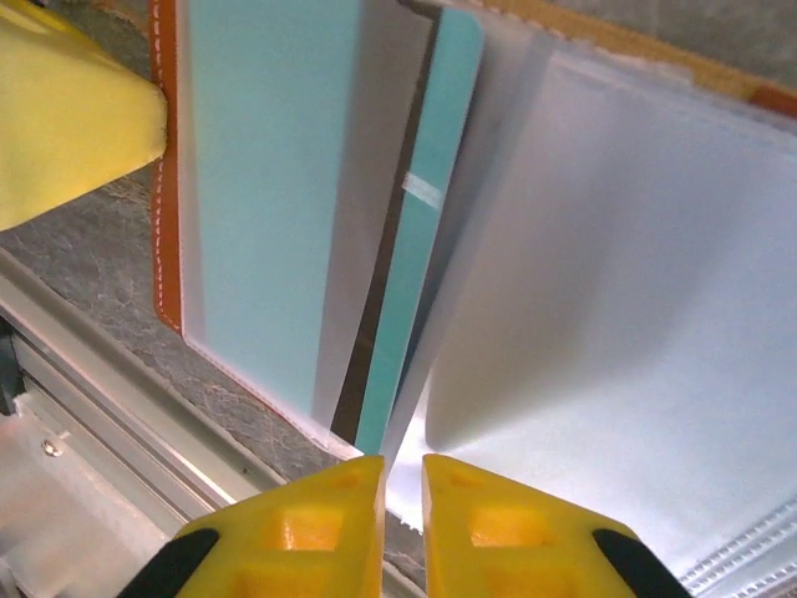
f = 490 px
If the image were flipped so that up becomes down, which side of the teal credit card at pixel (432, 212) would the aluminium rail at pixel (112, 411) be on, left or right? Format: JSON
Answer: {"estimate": "left"}
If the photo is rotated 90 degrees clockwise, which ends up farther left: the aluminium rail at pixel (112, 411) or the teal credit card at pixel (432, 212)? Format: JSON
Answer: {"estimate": "the aluminium rail"}
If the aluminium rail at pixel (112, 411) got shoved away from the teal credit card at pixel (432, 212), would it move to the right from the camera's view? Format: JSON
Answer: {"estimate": "no"}
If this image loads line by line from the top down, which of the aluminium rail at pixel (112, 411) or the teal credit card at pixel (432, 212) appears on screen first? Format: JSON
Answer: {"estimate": "the teal credit card"}
